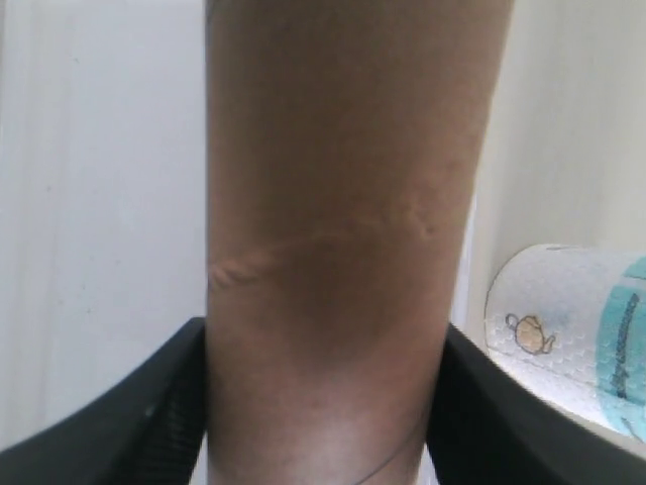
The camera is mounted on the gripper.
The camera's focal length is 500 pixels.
Relative to the camera, the spot at (319, 136) sits at a depth of 0.076 meters.
The spot at (191, 401) lies at a distance from the spot at (337, 313) of about 0.035 meters.
The distance separating the spot at (334, 329) and the spot at (182, 135) is roughly 0.123 meters.
The range from the camera to the spot at (182, 135) is 0.184 meters.
